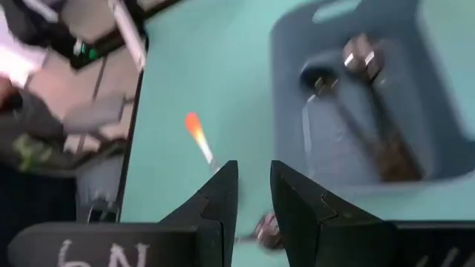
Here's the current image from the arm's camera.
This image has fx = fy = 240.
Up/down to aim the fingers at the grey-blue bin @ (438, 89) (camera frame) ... up
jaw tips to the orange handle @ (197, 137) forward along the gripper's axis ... 240 mm
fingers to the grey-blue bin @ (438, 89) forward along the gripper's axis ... 111 mm
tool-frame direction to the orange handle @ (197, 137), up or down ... down
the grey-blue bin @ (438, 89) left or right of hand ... right
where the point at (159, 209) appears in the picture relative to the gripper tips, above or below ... below
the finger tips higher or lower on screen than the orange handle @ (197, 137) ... lower
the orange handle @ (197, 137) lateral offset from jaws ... left by 69 mm
